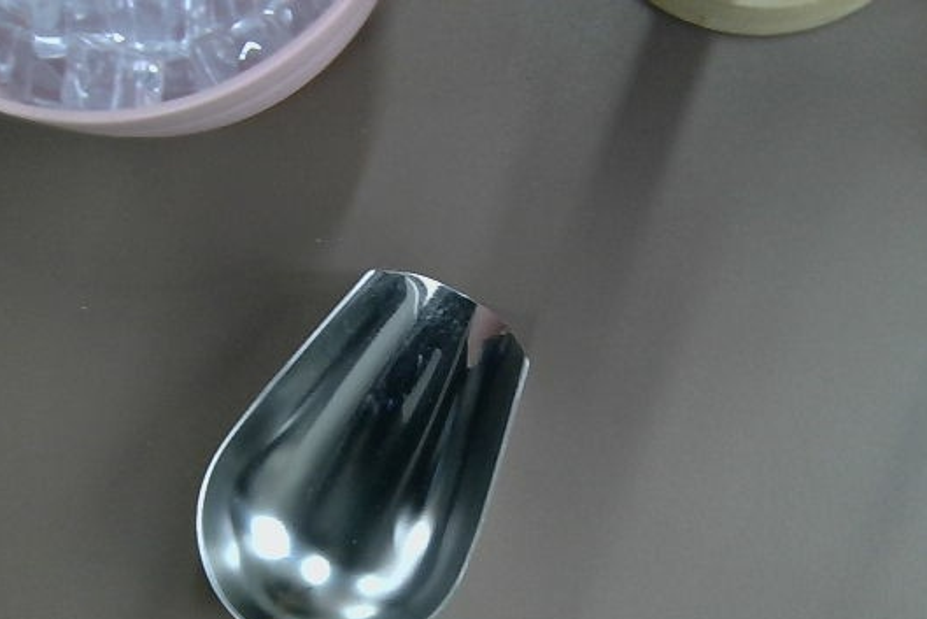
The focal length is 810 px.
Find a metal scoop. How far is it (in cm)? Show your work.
Location: (346, 490)
Edges: (198, 532), (437, 611)
Span in the image = sqrt((437 - 198)**2 + (611 - 532)**2) = 252 px
Real span ~ 8.9 cm
Depth = focal length * real span / span in the image = 810 * 8.9 / 252 = 28.6 cm
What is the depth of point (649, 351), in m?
0.321
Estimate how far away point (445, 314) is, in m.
0.310
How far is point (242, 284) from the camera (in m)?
0.326
